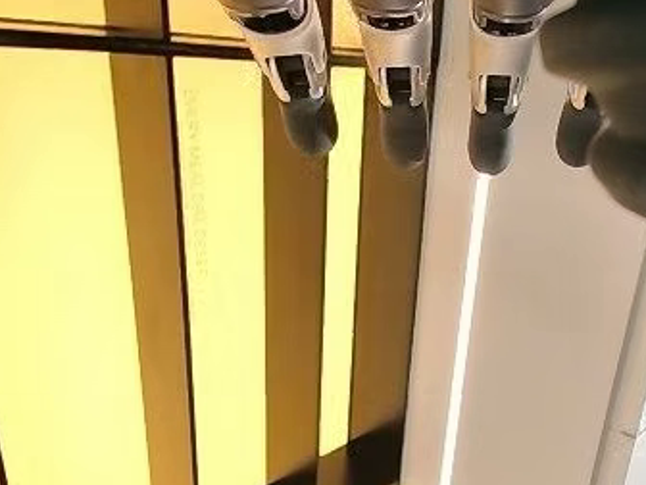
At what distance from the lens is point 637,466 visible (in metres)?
0.81

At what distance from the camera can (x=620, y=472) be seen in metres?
0.81

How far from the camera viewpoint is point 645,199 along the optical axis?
0.06m

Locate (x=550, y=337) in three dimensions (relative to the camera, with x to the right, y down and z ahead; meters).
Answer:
(0.347, 0.146, 0.871)

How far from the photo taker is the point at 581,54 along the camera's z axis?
0.203 ft

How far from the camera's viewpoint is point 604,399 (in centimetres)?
81.2

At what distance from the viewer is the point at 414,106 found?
0.18 meters

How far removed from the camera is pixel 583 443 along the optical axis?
2.799 feet

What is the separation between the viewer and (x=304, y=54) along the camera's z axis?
0.15 m

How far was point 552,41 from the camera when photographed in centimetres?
6.6
